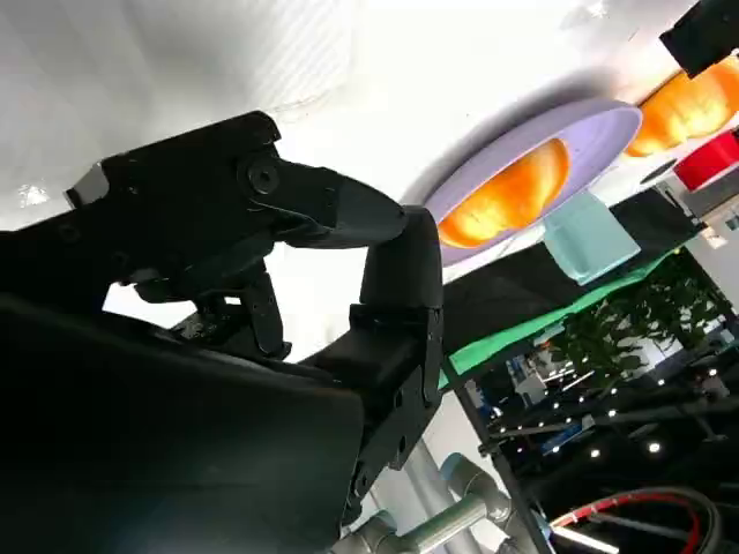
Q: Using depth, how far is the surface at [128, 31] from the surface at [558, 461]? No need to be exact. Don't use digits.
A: Five hundred seventy-one centimetres.
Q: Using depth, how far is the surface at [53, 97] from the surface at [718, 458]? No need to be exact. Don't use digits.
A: Five hundred seventy centimetres.
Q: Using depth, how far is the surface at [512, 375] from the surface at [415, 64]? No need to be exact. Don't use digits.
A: Five hundred ten centimetres.
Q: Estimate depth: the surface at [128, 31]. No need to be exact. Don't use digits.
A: Twelve centimetres.
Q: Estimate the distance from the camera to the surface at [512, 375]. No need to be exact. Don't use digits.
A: Four hundred ninety-two centimetres.
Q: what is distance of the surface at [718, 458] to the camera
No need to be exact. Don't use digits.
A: Four hundred thirty-one centimetres.
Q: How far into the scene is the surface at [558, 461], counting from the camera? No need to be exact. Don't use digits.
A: Four hundred ninety-nine centimetres.
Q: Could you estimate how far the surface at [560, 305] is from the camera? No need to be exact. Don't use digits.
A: Ninety-eight centimetres.
